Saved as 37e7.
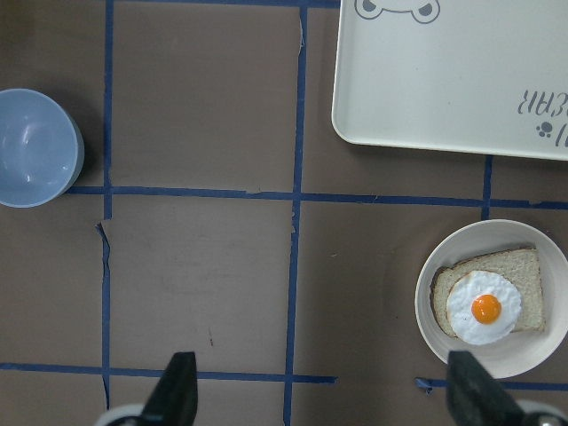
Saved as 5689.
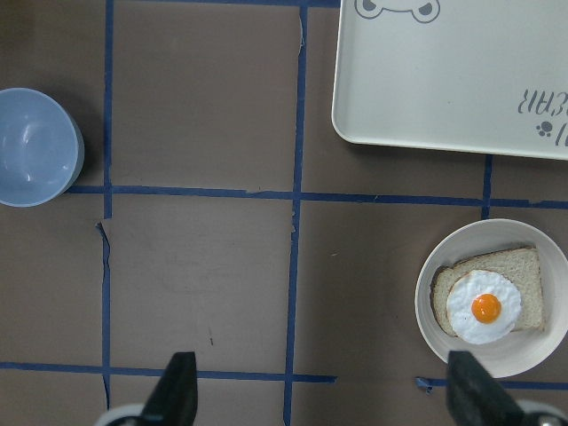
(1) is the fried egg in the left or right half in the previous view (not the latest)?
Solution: Right.
